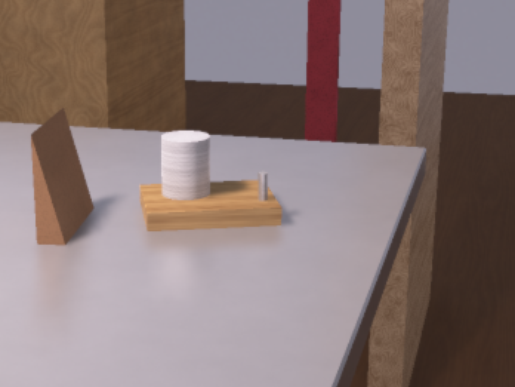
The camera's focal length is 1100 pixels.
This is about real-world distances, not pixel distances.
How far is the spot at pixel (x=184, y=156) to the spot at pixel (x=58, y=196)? 10.8 cm
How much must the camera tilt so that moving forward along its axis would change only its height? 73°
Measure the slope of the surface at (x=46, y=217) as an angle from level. 89°
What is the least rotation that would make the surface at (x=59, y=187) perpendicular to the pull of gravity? 75°
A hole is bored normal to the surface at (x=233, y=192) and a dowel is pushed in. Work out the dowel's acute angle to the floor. 90°
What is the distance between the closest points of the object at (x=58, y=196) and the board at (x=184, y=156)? 3.9 cm
